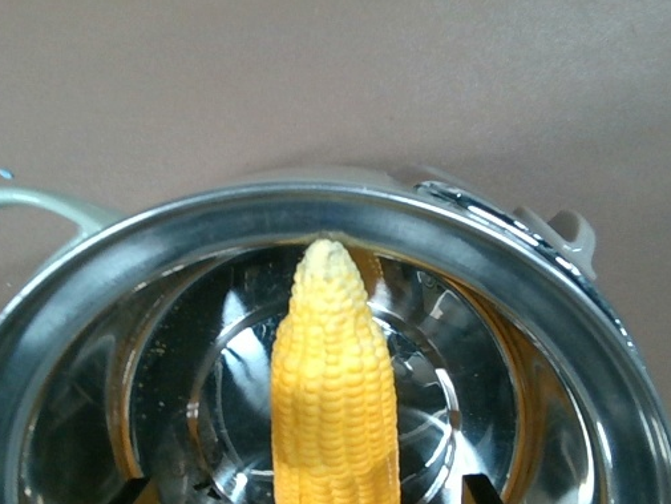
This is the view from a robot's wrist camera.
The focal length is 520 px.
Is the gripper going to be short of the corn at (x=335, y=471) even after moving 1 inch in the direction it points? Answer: No
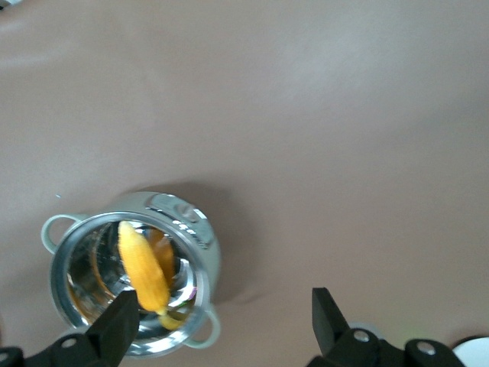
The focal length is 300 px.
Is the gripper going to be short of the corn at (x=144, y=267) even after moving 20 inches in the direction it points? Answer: No
